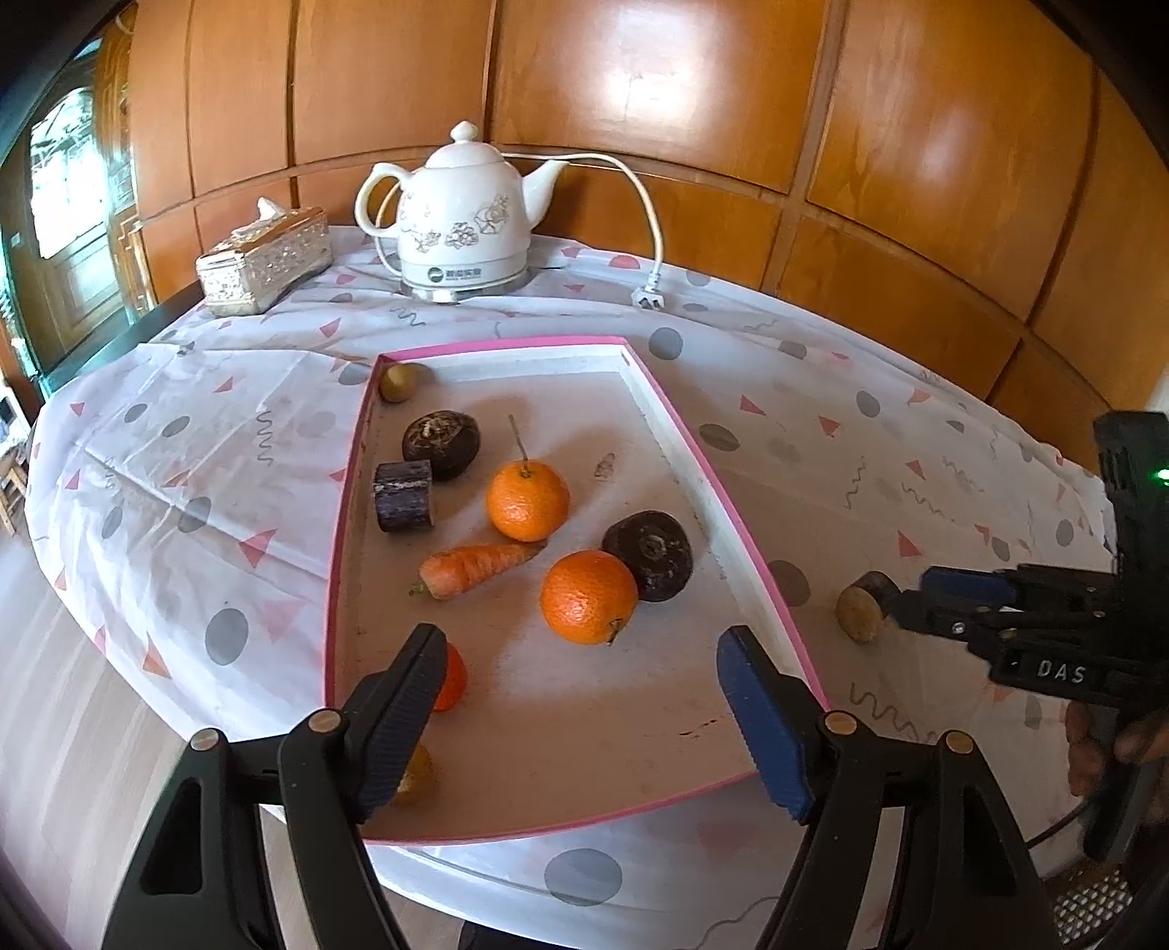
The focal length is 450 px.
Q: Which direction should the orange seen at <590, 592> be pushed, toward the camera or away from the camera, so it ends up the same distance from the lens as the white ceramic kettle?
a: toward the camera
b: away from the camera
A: b
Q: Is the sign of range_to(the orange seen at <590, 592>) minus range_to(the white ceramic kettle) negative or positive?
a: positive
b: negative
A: b
